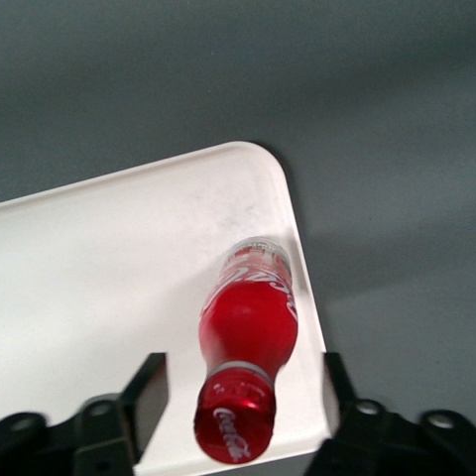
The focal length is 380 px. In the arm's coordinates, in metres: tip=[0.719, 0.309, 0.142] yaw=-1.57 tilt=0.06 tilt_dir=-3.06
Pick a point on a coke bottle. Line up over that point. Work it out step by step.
Coke bottle: pixel (247, 328)
Spot straight below the gripper: (239, 369)
Gap right in the image ≈ 0.003 m
Gap up in the image ≈ 0.009 m
Image right, in the arm's axes = (cos(yaw), sin(yaw)) = (cos(-1.57), sin(-1.57)) = (0.001, -1.000)
Image up, in the arm's axes = (-sin(yaw), cos(yaw)) = (1.000, 0.001)
Move = gap right × image right + gap up × image up = 0.003 × (0.001, -1.000) + 0.009 × (1.000, 0.001) = (0.009, -0.003) m
Goal = tip + move = (0.719, 0.309) + (0.009, -0.003) = (0.728, 0.306) m
Length of the move = √(0.009² + (-0.003)²) = 0.009 m
Lined up before the move (within 0.02 m)? 0.009 < 0.02, so yes
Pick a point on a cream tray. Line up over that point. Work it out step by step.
Cream tray: pixel (91, 279)
Spot straight below the gripper: (239, 369)
Gap right in the image ≈ -0.126 m
Gap up in the image ≈ -0.002 m
Image right, in the arm's axes = (cos(yaw), sin(yaw)) = (cos(-1.57), sin(-1.57)) = (0.001, -1.000)
Image up, in the arm's axes = (-sin(yaw), cos(yaw)) = (1.000, 0.001)
Move = gap right × image right + gap up × image up = -0.126 × (0.001, -1.000) + (-0.002) × (1.000, 0.001) = (-0.002, 0.126) m
Goal = tip + move = (0.719, 0.309) + (-0.002, 0.126) = (0.717, 0.435) m
Length of the move = √((-0.002)² + 0.126²) = 0.126 m
Lined up before the move (within 0.02 m)? 0.126 ≥ 0.02, so no
